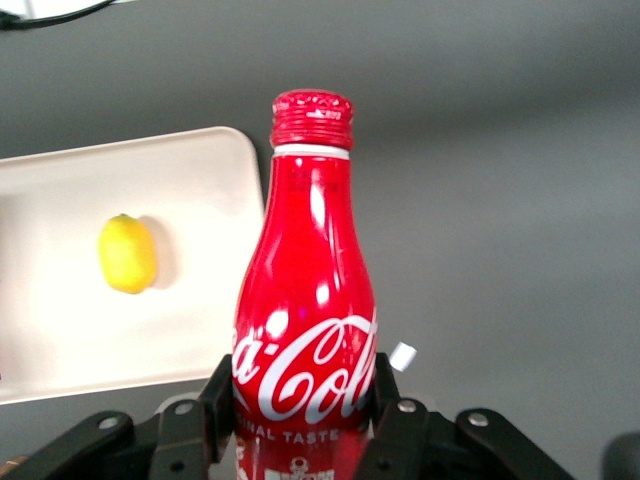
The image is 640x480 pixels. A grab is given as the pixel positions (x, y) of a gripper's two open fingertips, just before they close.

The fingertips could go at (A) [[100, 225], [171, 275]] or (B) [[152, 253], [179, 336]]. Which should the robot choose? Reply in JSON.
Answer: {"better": "A", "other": "finger_hits_object"}

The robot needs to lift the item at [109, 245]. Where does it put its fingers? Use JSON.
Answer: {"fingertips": [[117, 212], [151, 293]]}

